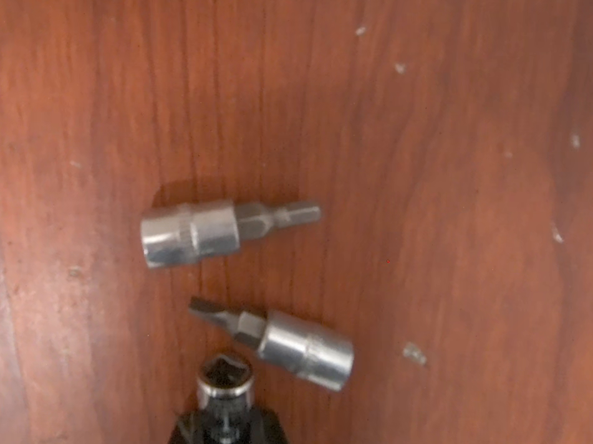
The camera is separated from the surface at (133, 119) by 7.4 centimetres.
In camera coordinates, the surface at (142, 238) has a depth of 7.5 centimetres.
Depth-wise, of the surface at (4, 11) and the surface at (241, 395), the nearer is the surface at (4, 11).
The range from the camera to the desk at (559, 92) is 8.7 centimetres.
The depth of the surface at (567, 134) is 9.0 centimetres.
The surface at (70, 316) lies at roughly 8.2 centimetres from the camera.
